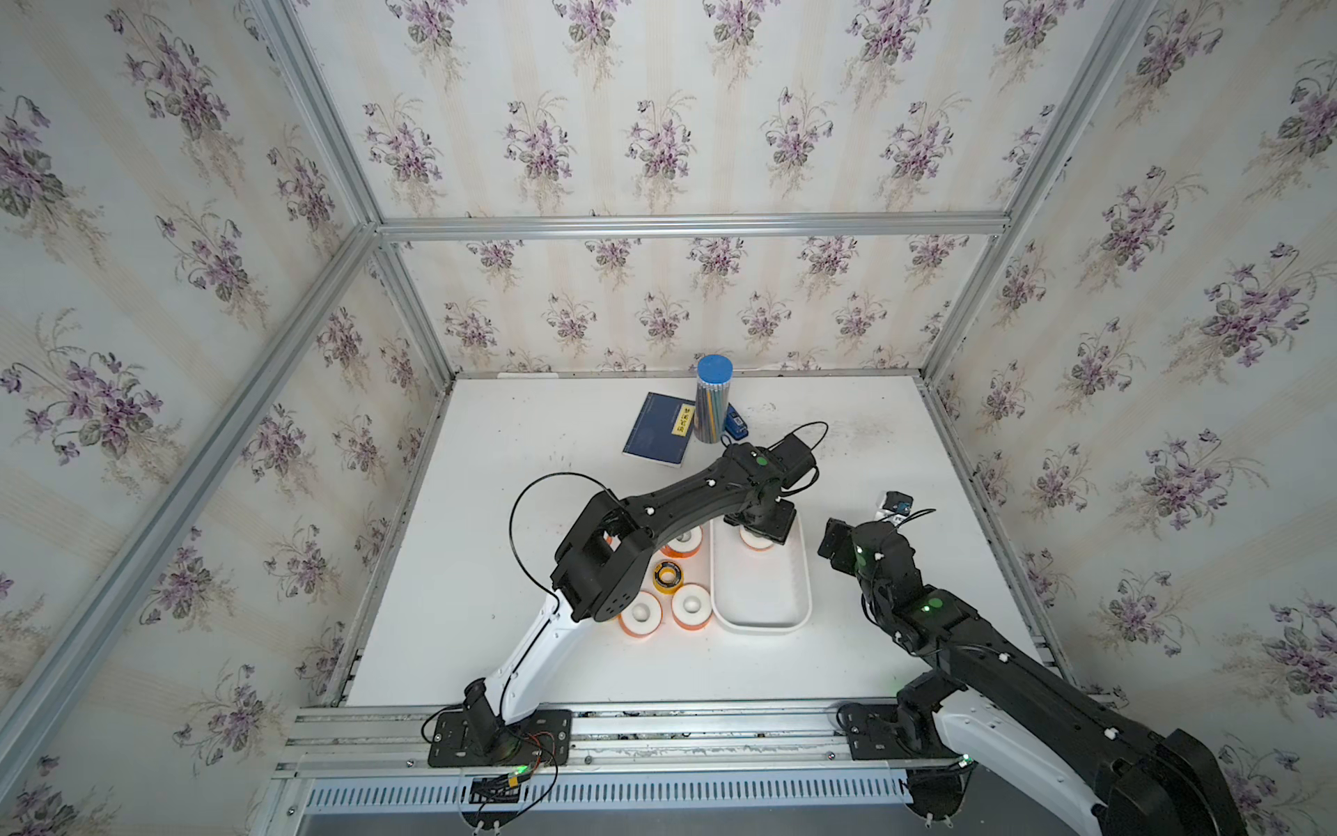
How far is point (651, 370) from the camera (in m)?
1.267
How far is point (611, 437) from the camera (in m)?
1.108
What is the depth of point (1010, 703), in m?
0.515
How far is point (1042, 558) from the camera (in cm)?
93.5
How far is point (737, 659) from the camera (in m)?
0.822
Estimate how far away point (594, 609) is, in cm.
55.8
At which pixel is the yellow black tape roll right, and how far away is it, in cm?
(668, 577), 89.9 cm
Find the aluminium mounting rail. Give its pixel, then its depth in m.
(742, 740), 0.755 m
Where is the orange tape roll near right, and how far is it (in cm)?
(691, 602), 87.5 cm
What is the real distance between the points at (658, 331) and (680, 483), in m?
0.636
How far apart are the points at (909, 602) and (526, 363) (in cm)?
96.8
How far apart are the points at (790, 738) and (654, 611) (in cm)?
27.6
